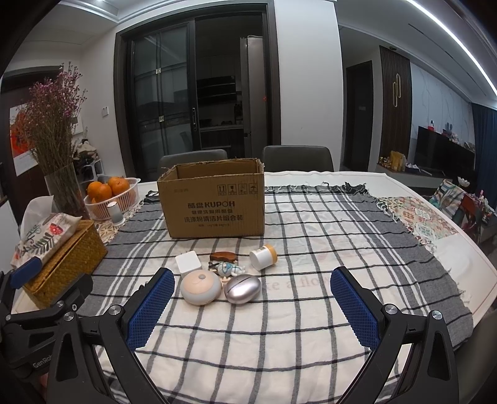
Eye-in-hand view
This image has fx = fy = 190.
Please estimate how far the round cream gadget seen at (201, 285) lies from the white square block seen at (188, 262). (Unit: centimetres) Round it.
8 cm
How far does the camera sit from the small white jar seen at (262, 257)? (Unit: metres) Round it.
0.34 m
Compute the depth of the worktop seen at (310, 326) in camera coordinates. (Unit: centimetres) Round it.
24 cm
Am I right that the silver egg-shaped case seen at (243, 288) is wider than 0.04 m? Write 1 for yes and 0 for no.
1
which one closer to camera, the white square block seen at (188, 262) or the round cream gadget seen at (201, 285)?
the round cream gadget
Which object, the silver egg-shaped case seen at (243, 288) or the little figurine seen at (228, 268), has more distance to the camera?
the little figurine
